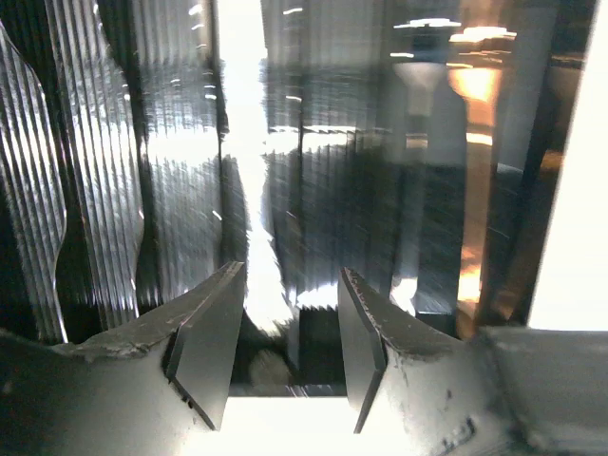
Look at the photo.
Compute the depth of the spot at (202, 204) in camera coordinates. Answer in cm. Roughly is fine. Approximately 22 cm.
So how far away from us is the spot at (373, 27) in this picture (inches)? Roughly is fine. Estimated at 8 in.
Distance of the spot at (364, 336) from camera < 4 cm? No
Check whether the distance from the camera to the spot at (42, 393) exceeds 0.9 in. Yes
